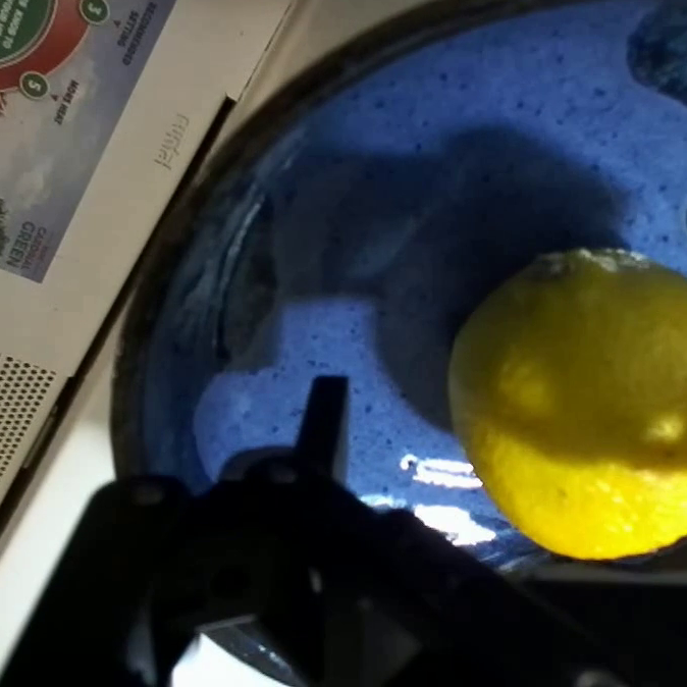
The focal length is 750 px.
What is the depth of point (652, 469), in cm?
14.9
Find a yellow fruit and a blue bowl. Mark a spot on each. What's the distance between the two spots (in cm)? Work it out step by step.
Yellow fruit: pixel (605, 403), depth ≈ 14.8 cm
Blue bowl: pixel (423, 106), depth ≈ 15.4 cm
Offset across the image ≈ 7.1 cm
Depth offset = 15.4 - 14.8 = 0.6 cm
Total distance = √(offset across the image² + depth offset²) = √(7.1² + 0.6²) = 7.1 cm
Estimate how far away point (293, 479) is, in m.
0.11
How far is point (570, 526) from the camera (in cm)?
15.8
